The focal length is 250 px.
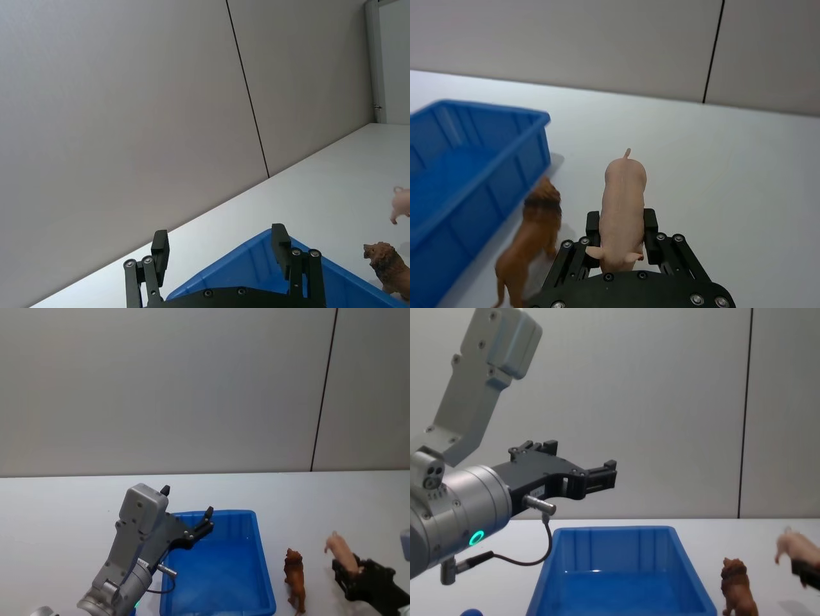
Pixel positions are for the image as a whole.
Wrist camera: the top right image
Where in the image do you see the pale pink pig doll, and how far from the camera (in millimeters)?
(621, 199), 159 millimeters

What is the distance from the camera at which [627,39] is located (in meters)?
0.469

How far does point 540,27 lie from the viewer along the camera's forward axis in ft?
1.664

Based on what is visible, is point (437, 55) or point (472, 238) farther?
point (437, 55)

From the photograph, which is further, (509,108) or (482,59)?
(482,59)

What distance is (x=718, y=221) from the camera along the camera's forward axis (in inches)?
10.45

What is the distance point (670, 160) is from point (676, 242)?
21.6 cm

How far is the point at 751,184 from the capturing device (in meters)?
0.307

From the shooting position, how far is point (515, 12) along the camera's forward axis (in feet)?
1.659

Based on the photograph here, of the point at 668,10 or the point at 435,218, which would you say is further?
the point at 668,10

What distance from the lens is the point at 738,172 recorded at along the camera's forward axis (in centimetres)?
32.6

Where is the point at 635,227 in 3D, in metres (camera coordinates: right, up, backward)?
(0.013, -0.044, -0.151)

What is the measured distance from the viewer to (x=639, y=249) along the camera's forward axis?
15.0cm

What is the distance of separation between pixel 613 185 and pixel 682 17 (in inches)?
14.74

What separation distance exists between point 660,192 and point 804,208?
0.157 m

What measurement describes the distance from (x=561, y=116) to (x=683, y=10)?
0.275 m

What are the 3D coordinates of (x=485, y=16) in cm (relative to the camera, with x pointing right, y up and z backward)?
(-27.1, 29.3, -53.0)

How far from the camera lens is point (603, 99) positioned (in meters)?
0.513
